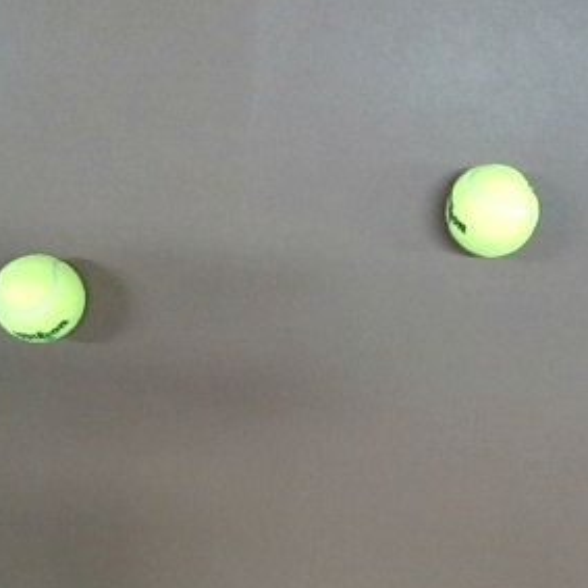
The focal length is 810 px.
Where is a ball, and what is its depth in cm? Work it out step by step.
Position in the image: (493, 210)
Edge pixels: (447, 210), (539, 210)
Size in the image = 539 - 447 = 92 px
Physical size: about 6.6 cm
Distance from the camera = focal length * physical size / size in the image = 810 * 6.6 / 92 = 58.1 cm
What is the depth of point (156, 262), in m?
0.649
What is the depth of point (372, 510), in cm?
69.4
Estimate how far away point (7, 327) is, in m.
0.607
